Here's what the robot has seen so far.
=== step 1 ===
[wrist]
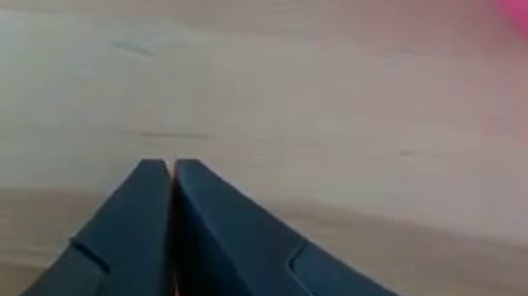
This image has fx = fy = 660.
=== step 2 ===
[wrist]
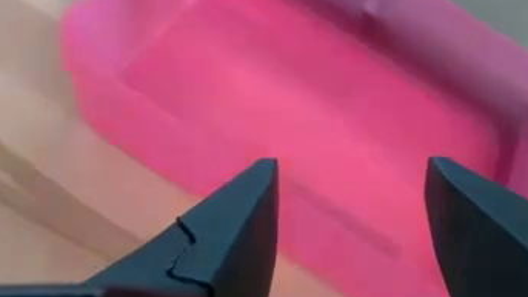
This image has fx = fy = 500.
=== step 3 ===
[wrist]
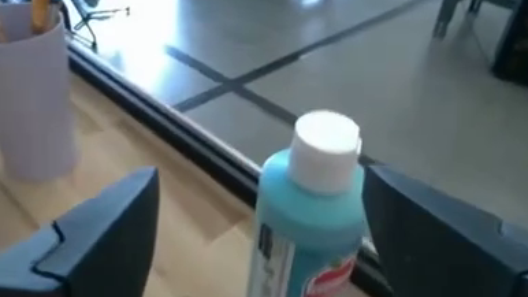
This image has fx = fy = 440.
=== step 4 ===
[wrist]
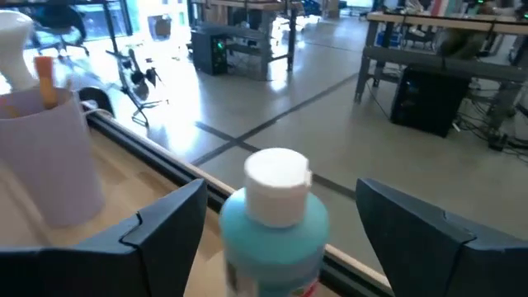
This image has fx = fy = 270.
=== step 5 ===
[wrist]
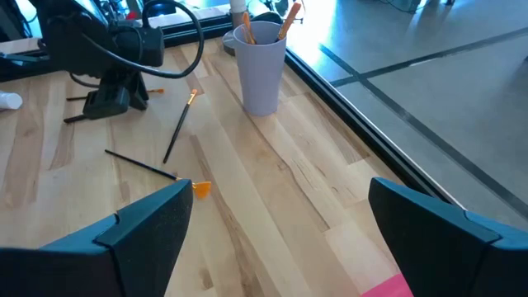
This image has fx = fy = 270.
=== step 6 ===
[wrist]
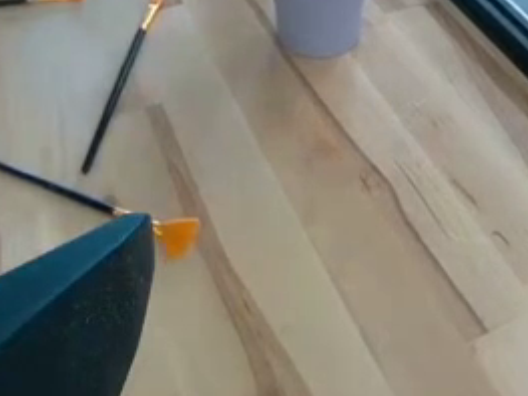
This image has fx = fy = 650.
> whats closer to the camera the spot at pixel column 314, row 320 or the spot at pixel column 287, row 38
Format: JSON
{"value": "spot at pixel column 314, row 320"}
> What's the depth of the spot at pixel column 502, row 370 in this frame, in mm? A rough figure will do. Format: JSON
{"value_mm": 304}
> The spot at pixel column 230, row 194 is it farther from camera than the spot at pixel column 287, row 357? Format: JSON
{"value": true}
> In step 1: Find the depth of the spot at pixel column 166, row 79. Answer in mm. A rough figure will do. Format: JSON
{"value_mm": 113}
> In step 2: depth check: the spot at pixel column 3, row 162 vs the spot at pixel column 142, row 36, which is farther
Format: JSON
{"value": "spot at pixel column 142, row 36"}
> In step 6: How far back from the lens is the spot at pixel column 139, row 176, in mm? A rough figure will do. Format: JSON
{"value_mm": 390}
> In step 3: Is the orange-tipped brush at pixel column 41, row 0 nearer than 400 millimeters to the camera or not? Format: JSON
{"value": true}
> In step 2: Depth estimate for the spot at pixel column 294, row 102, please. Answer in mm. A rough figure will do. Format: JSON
{"value_mm": 315}
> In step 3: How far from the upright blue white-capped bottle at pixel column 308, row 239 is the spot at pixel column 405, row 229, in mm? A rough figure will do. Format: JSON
{"value_mm": 97}
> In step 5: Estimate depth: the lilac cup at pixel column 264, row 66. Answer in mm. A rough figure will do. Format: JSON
{"value_mm": 375}
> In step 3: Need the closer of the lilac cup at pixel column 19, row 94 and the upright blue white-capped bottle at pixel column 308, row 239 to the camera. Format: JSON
{"value": "upright blue white-capped bottle"}
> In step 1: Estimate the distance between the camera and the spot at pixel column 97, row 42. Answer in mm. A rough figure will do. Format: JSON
{"value_mm": 111}
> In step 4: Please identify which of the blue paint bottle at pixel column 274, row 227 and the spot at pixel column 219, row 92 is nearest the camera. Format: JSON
{"value": "blue paint bottle at pixel column 274, row 227"}
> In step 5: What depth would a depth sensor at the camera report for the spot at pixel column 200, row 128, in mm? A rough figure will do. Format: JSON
{"value_mm": 432}
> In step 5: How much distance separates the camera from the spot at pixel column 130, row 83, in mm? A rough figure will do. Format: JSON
{"value_mm": 392}
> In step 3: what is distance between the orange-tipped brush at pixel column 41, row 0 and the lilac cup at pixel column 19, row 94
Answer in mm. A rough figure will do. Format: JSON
{"value_mm": 70}
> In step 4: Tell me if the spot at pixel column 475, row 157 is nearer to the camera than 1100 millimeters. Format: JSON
{"value": false}
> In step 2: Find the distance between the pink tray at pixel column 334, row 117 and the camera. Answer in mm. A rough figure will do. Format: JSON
{"value_mm": 316}
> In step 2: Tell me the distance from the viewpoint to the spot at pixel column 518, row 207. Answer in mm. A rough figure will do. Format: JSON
{"value_mm": 77}
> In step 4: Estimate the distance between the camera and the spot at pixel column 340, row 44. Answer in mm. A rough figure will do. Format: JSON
{"value_mm": 4837}
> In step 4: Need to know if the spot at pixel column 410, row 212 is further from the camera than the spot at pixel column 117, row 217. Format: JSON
{"value": false}
